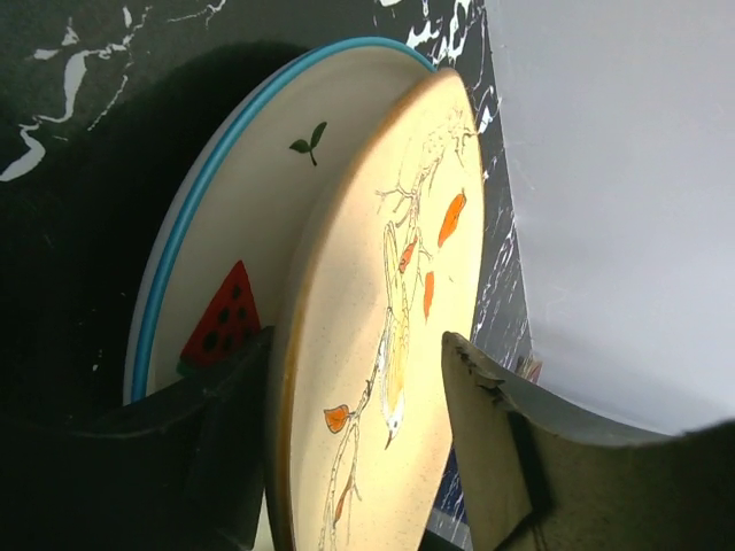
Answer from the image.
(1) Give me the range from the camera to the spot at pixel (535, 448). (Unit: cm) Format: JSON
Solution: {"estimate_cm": 6.8}
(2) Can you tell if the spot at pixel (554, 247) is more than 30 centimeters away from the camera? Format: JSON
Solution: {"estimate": true}
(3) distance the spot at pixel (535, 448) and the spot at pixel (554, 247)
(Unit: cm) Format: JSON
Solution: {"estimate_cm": 41.2}
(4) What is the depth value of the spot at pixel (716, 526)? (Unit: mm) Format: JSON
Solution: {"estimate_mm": 38}
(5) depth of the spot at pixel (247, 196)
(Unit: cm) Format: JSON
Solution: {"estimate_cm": 12.4}
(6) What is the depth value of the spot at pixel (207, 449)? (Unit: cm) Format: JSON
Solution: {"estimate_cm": 7.5}
